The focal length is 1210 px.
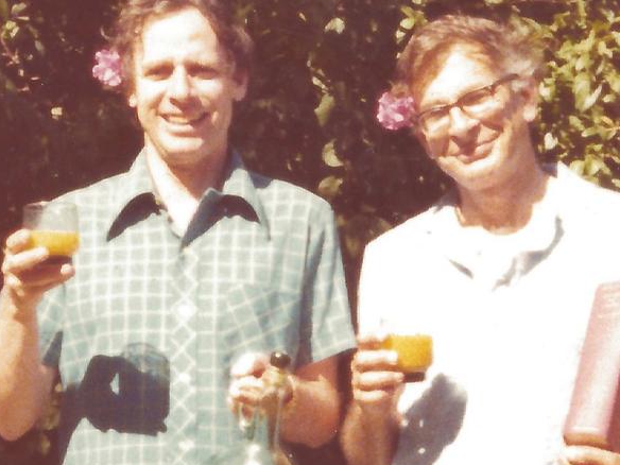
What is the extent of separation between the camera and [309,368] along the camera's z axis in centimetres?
297

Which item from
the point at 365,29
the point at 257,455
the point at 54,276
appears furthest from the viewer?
the point at 365,29

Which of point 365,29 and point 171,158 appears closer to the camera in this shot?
point 171,158

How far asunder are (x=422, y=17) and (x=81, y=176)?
118 centimetres

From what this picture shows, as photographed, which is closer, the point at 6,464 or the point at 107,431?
the point at 107,431

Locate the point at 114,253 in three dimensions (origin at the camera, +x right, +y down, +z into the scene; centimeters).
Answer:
(-47, 5, 290)

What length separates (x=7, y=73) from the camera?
3.80 meters

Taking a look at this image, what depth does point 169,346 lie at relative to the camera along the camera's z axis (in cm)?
280

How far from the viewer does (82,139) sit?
3.72 metres

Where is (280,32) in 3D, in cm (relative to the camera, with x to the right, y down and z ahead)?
(-9, -62, 373)

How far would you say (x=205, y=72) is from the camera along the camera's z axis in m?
2.85

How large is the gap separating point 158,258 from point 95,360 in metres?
0.28

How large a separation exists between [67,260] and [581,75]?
2.03 metres

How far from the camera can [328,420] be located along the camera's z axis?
2.94 metres

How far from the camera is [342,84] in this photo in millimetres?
3787

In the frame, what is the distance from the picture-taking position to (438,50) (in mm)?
3028

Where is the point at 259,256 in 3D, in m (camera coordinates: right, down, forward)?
(-0.12, 0.06, 2.90)

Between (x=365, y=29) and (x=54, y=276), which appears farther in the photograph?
(x=365, y=29)

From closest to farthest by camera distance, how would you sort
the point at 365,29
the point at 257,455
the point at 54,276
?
the point at 257,455
the point at 54,276
the point at 365,29

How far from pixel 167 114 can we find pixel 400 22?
1.24m

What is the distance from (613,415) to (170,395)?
1028 millimetres

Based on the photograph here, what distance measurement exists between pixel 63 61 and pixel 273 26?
793 mm

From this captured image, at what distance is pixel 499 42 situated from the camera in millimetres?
3025
